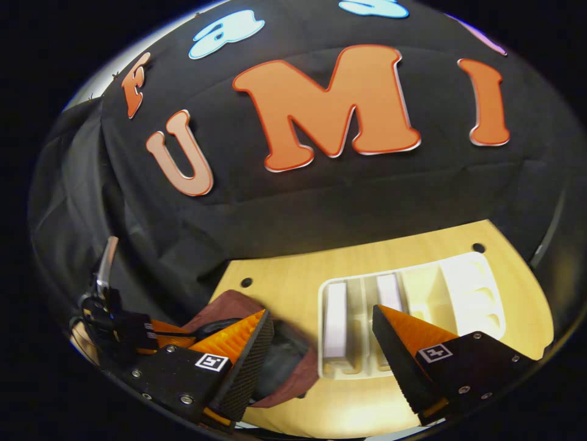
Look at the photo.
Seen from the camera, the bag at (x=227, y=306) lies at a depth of 19.0 in.
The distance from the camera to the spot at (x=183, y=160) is 19.5 in.
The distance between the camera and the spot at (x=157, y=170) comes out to 20.8 in.
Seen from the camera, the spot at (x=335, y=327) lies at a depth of 9.4 in.
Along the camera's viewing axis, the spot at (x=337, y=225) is 23.5 in out.
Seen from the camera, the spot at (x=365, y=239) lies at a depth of 25.1 in.
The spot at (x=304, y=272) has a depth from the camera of 26.3 in.
